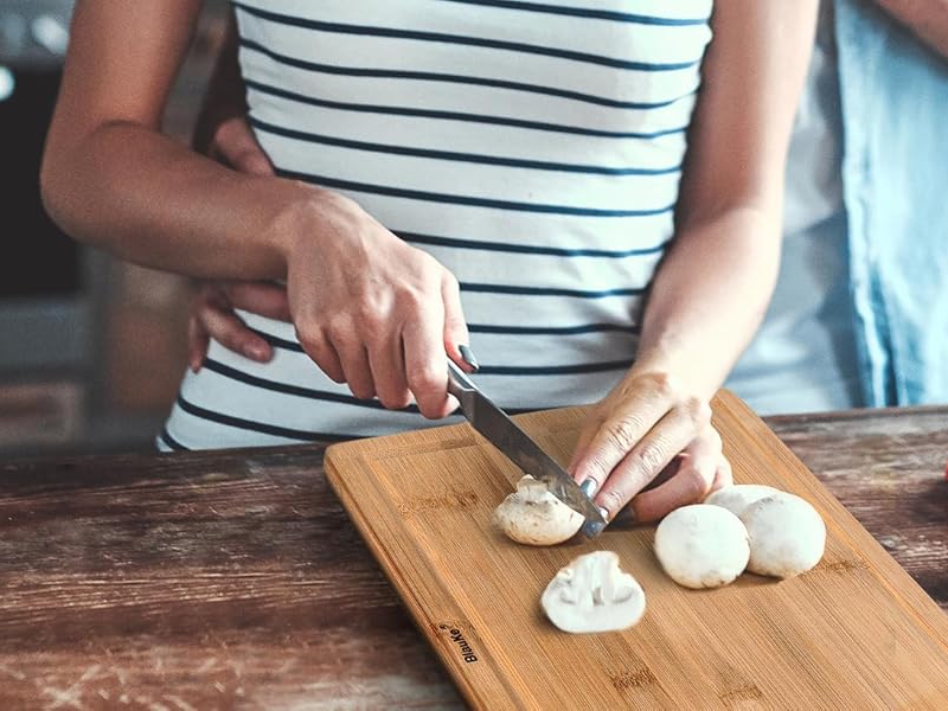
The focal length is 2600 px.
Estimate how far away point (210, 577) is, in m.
1.25
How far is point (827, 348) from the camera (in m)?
1.72
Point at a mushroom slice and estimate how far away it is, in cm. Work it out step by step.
Location: (593, 595)
Opposite edges: (543, 599), (644, 594)
Size in the image = √((644 - 543)² + (599 - 594)²) = 101 px
True size ≈ 4.6 cm
Depth = focal length × true size / size in the image = 2600 × 4.6 / 101 = 118.4 cm
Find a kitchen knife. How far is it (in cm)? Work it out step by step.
Location: (520, 448)
Opposite edges: (447, 375), (602, 527)
Size in the image = √((602 - 447)² + (527 - 375)²) = 217 px
True size ≈ 10.8 cm
Depth = focal length × true size / size in the image = 2600 × 10.8 / 217 = 129.4 cm
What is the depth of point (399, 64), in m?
1.48
